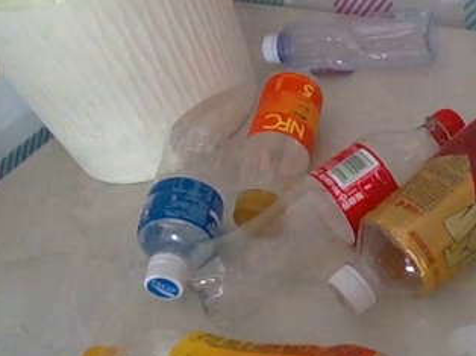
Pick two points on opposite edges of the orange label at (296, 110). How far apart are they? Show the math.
True span ≈ 5.5 cm
Endpoints: (259, 98), (318, 117)
Span in pixels = √((318 - 259)² + (117 - 98)²) = 62 px
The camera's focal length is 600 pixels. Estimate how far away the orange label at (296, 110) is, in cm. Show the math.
Distance = focal length × true span / span in pixels = 600 × 5.5 / 62 = 53.2 cm
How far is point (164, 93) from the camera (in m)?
0.54
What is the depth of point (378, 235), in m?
0.39
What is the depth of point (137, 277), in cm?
50.3
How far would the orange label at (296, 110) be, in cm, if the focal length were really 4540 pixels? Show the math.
Distance = focal length × true span / span in pixels = 4540 × 5.5 / 62 = 402.7 cm
